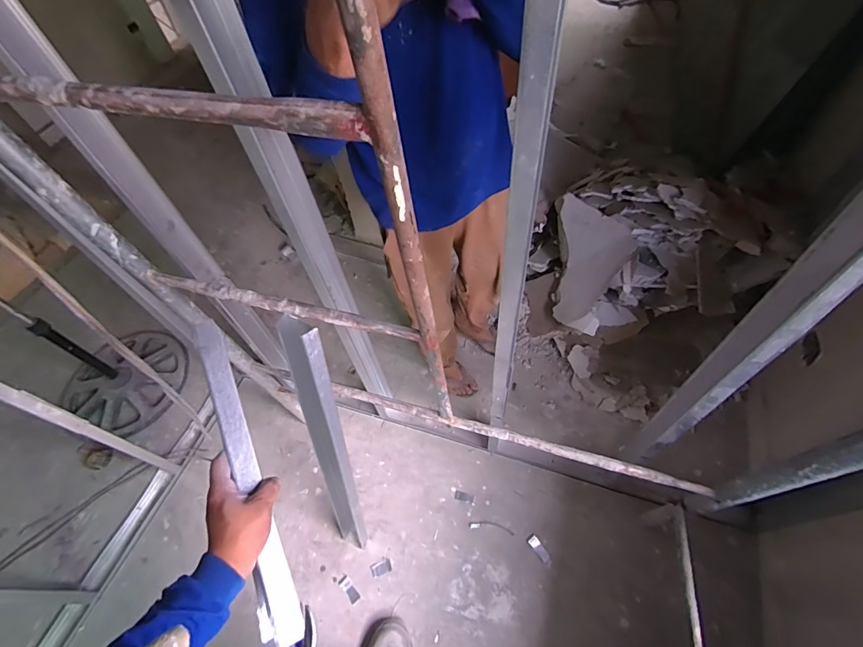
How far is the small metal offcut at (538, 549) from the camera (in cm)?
127.4
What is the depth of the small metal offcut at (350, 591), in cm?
122.7
